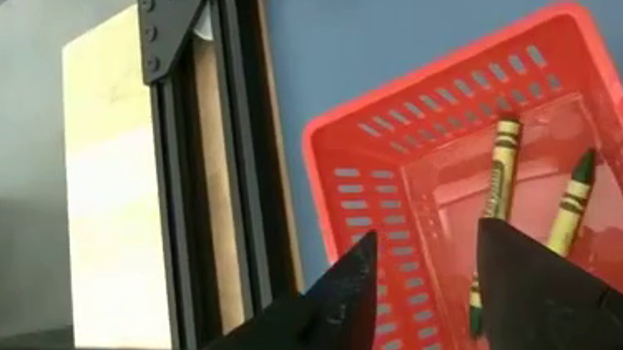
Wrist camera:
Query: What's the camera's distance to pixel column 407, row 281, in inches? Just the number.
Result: 9.1
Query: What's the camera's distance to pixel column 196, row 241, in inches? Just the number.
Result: 12.5
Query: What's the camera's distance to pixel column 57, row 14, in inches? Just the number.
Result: 82.2
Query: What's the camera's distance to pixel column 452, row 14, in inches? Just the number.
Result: 9.7
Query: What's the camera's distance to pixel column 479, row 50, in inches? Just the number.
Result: 7.1
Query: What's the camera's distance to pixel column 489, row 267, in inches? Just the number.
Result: 3.6
